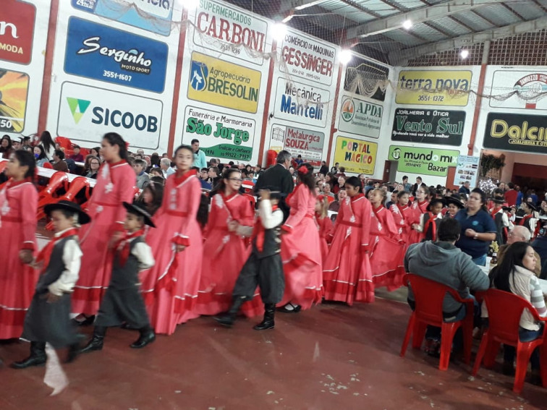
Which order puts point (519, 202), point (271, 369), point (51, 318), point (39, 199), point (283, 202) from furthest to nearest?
point (519, 202), point (39, 199), point (283, 202), point (271, 369), point (51, 318)

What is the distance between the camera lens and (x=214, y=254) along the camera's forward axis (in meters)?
4.86

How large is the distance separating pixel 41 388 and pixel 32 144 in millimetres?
8450

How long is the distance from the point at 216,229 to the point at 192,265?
559 millimetres

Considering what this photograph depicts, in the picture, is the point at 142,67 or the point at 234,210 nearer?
the point at 234,210

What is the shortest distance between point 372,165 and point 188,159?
17.9 m

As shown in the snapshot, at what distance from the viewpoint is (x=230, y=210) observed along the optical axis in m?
4.79

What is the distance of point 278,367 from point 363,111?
57.2ft

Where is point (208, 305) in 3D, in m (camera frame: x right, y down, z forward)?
(-0.58, 0.89, 4.81)

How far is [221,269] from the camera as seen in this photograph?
484 cm

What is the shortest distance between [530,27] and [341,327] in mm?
16808

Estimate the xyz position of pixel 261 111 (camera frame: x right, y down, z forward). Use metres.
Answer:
(-0.37, -2.86, 16.62)

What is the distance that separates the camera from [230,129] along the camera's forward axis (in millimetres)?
15797

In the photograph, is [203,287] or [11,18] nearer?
[203,287]

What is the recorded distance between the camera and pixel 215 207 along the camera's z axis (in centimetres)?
483

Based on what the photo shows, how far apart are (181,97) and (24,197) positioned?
37.2ft

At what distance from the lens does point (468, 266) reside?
161 inches

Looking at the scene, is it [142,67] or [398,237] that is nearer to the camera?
[398,237]

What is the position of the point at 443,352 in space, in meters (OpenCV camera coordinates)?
(1.33, 1.16, 4.26)

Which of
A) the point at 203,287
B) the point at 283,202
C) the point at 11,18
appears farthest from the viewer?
the point at 11,18

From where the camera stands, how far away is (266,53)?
48.7ft

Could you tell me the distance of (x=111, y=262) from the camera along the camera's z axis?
396 centimetres

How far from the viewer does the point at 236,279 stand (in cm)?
487
